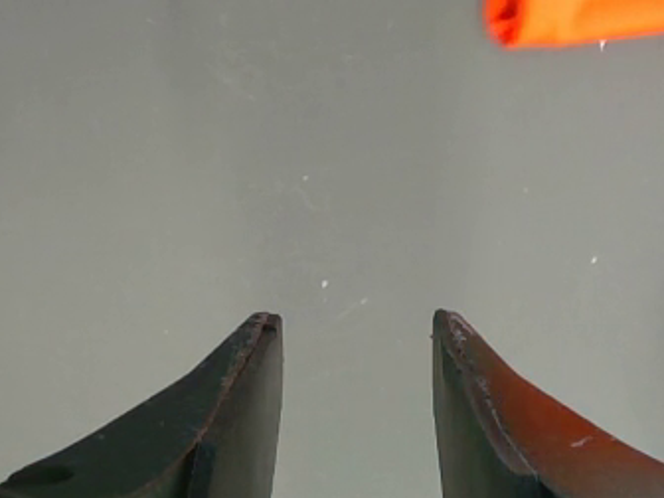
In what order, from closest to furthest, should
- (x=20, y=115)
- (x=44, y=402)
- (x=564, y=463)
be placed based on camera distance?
(x=564, y=463) → (x=20, y=115) → (x=44, y=402)

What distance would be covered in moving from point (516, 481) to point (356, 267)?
23.5 centimetres

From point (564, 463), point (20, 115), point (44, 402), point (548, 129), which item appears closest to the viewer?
point (564, 463)

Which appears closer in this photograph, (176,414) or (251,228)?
(176,414)

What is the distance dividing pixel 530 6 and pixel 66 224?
0.178 m

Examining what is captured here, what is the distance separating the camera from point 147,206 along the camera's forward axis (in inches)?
10.03

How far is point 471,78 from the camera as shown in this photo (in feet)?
0.975

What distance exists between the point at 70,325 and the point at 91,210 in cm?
4.0

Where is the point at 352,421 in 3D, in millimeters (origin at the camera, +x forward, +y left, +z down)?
(337, -9, 75)

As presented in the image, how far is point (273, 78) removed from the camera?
25.9 centimetres

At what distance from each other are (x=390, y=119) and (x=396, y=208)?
3.6 cm

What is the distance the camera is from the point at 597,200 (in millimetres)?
358

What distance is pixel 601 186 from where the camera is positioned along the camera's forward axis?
0.356 m

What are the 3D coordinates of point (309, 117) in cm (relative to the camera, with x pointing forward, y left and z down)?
(27.0, 0.8, -4.6)

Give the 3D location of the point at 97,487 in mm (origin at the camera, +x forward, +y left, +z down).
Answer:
(69, 21, 21)

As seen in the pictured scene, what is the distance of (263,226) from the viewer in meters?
0.278

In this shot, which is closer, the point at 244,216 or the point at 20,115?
the point at 20,115

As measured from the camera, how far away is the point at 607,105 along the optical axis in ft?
1.109

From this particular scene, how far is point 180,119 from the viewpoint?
0.817 ft

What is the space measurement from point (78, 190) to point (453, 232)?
0.503 feet

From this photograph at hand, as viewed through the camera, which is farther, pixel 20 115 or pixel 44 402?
pixel 44 402

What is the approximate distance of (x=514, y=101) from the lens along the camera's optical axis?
312 millimetres

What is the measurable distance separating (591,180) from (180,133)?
0.196 meters
